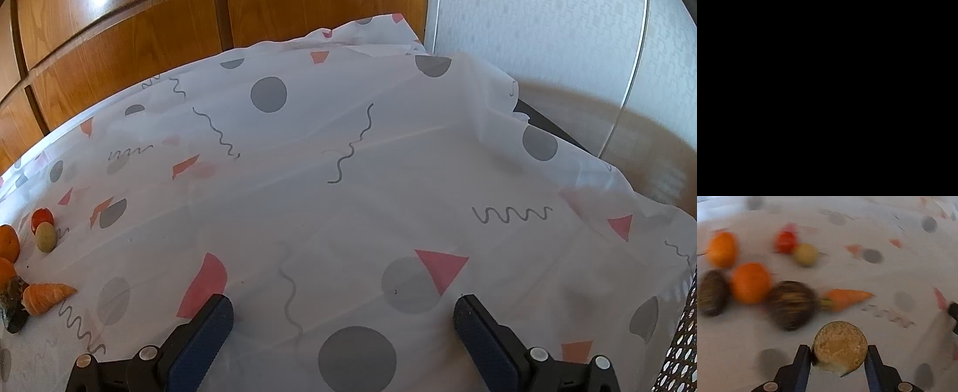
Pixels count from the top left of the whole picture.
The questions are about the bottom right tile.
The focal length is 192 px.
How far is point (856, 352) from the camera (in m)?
0.105
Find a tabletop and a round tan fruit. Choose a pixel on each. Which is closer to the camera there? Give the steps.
Tabletop: pixel (900, 276), depth ≈ 24.6 cm
Round tan fruit: pixel (840, 347), depth ≈ 10.5 cm
Depths: 10.5 < 24.6
Closer to the camera: round tan fruit
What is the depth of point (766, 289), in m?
0.166
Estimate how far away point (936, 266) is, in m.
0.282
